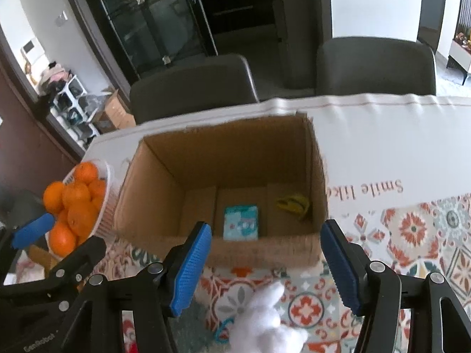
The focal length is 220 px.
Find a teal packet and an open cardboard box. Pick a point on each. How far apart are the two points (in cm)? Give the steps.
Teal packet: at (241, 221), depth ≈ 31.0 cm
Open cardboard box: at (283, 248), depth ≈ 18.1 cm
Gap in the image plane ≈ 5.1 cm
Depth gap = 31.0 - 18.1 = 12.9 cm
Total distance = √(gap in the image plane² + depth gap²) = √(5.1² + 12.9²) = 13.9 cm
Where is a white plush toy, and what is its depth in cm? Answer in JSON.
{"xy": [265, 328], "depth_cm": 20.4}
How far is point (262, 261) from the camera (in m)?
0.24
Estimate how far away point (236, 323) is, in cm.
22.1
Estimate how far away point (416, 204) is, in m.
0.30
